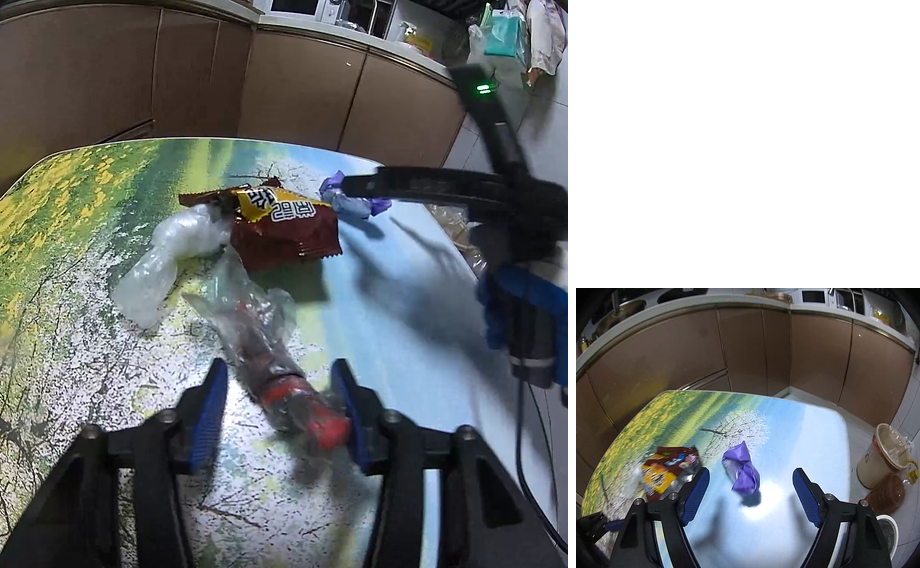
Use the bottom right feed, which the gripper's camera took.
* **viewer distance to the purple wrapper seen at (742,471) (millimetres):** 132
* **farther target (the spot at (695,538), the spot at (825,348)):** spot at (825,348)
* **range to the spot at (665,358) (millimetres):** 348
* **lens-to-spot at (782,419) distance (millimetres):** 226
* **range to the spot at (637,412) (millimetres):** 361
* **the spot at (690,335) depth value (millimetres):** 360
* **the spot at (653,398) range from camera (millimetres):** 390
